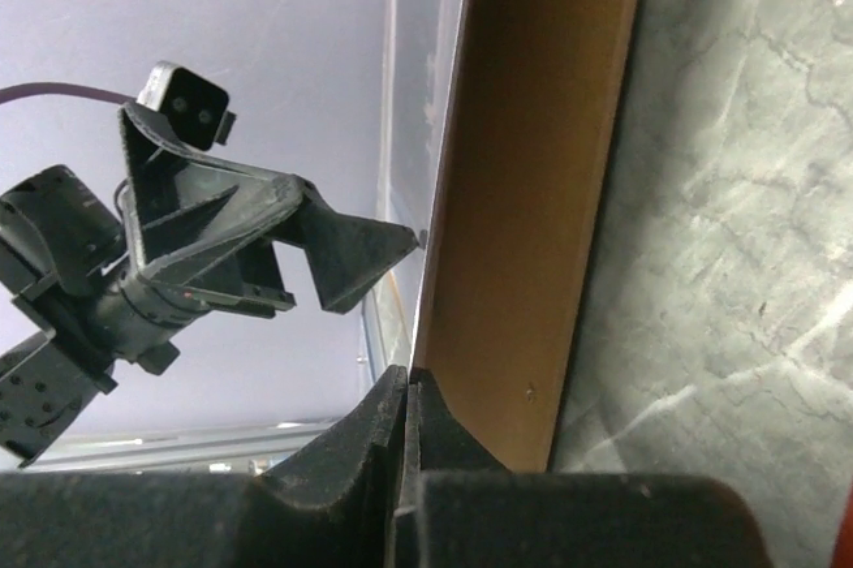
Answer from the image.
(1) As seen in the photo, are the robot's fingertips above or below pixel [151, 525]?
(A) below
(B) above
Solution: (B) above
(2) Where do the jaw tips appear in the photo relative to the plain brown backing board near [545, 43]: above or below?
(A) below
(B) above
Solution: (A) below
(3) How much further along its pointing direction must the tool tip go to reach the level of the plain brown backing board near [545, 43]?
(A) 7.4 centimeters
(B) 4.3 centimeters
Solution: (B) 4.3 centimeters
